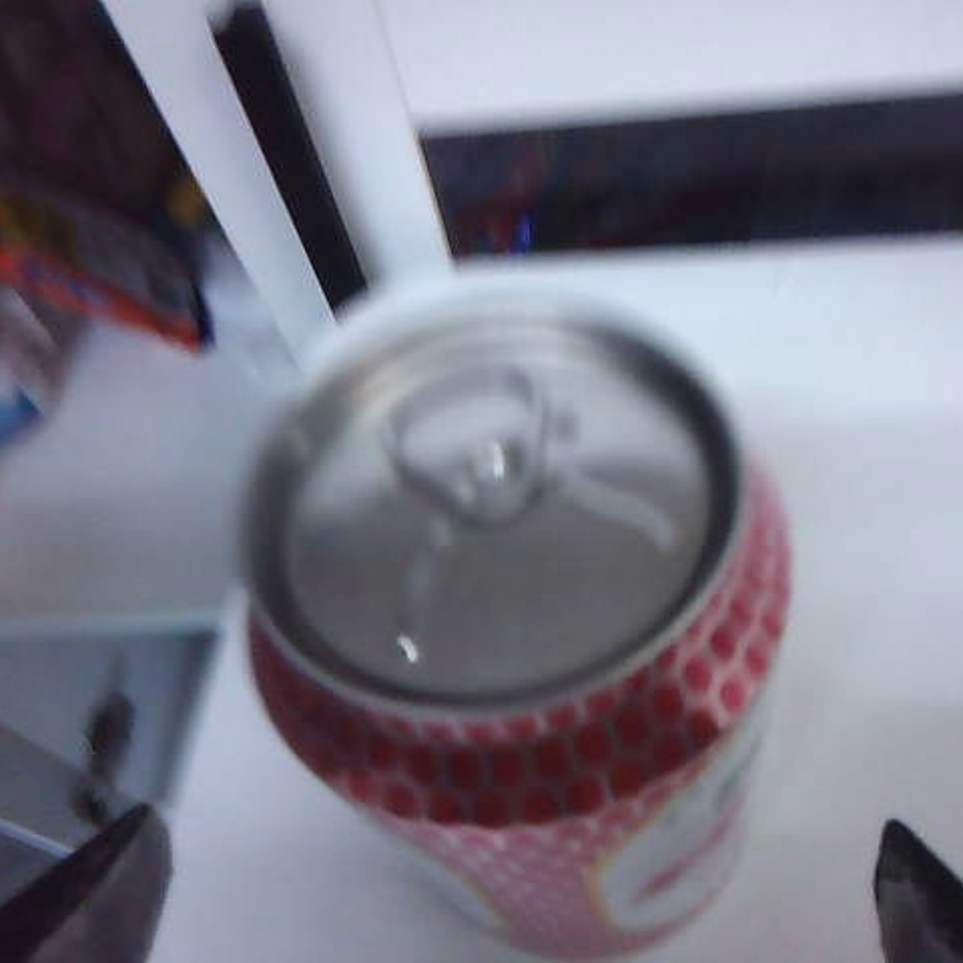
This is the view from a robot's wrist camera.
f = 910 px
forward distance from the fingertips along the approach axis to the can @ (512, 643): 0.7 centimetres
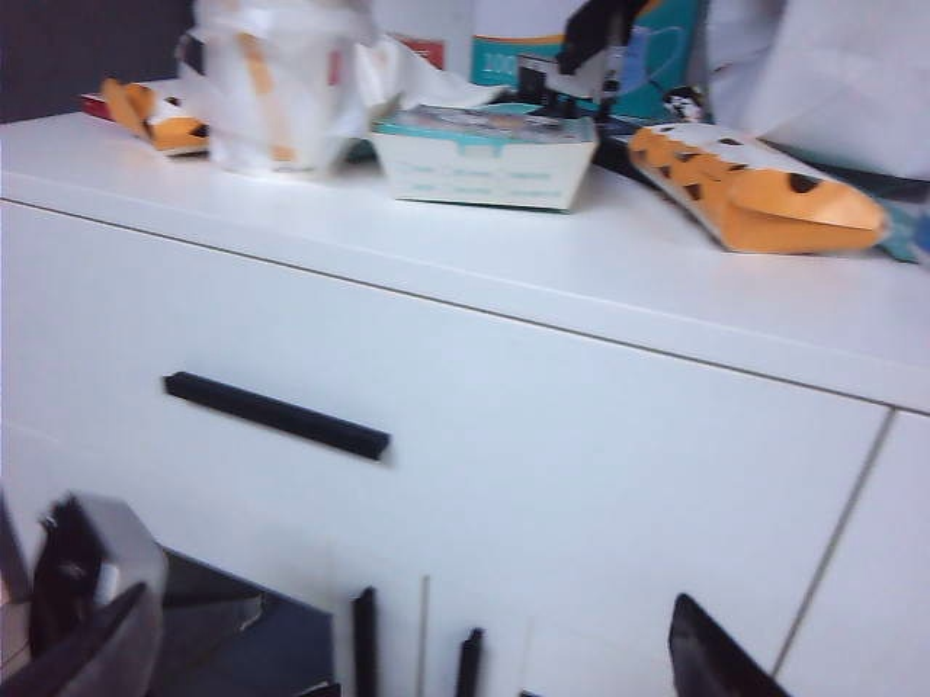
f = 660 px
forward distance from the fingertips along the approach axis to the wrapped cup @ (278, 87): 34.4 centimetres
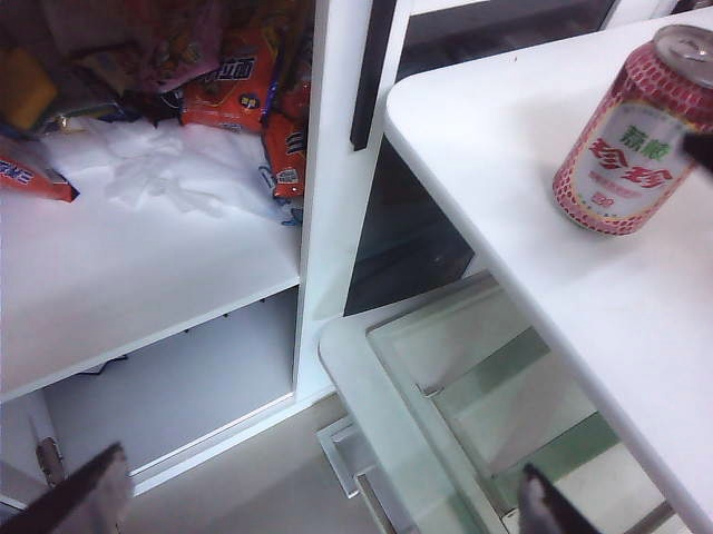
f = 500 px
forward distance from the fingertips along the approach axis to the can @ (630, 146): 21.7 centimetres
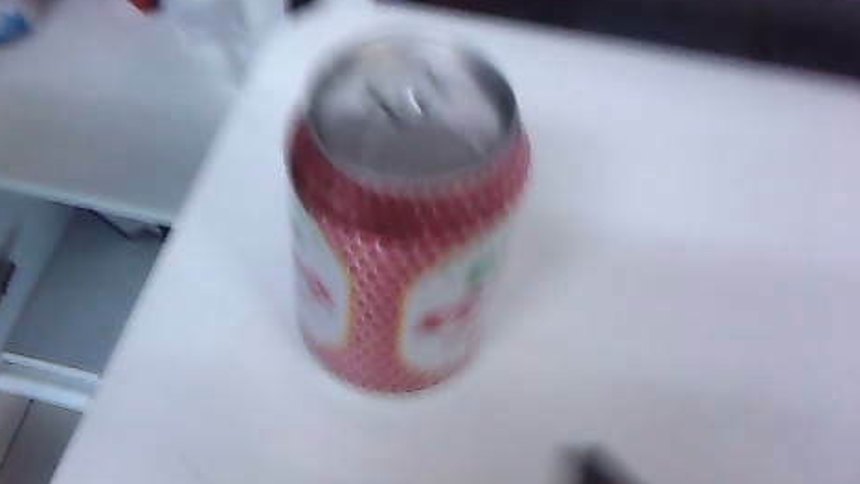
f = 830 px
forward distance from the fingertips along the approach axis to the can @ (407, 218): 10.0 centimetres
